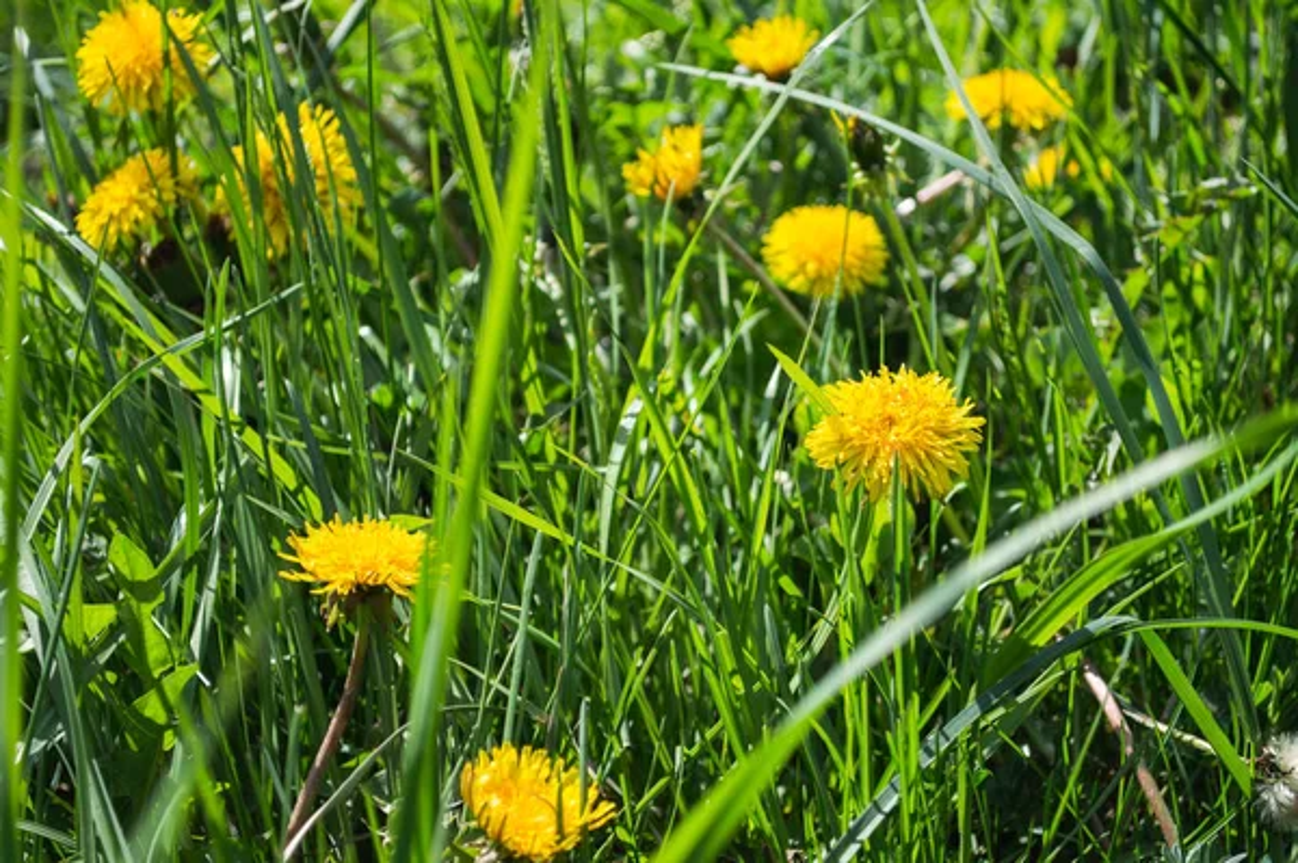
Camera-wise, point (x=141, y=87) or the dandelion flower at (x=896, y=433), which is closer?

Closer: the dandelion flower at (x=896, y=433)

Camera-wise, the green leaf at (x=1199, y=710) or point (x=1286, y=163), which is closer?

Closer: the green leaf at (x=1199, y=710)

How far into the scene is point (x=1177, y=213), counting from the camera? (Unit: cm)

I'd estimate 82.9 centimetres.

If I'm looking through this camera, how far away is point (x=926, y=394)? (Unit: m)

Estimated at 0.627 metres.

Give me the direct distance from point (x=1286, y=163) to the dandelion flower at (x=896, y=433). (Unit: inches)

My estimate is 10.7 inches.

